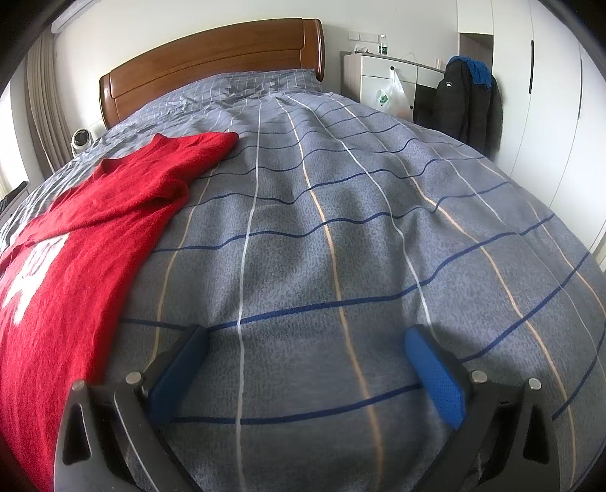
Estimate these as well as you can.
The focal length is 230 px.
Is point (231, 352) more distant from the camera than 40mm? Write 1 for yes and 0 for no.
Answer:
1
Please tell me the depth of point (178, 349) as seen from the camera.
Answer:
It's 76mm away.
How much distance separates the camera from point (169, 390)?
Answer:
It's 61mm away.
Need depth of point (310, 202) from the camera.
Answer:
I'd say 161mm.
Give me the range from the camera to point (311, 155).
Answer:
Its depth is about 209mm.
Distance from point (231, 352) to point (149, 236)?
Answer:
101mm
